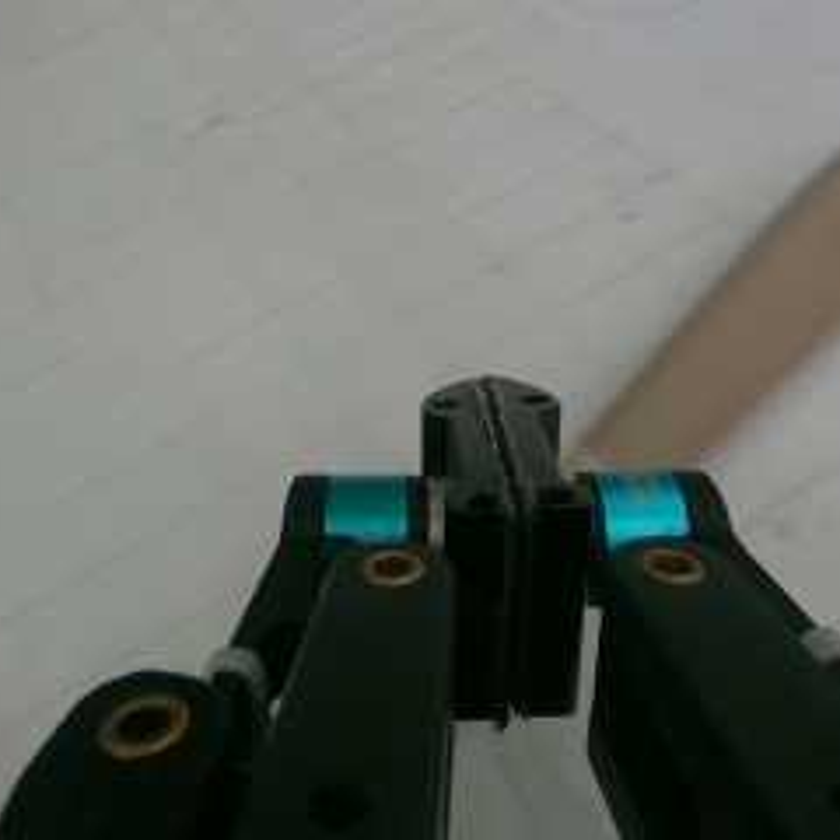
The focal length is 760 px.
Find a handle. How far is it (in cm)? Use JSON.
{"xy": [799, 264], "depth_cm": 15.2}
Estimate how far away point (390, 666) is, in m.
0.05
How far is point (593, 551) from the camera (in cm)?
7.5
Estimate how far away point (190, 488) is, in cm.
14.9
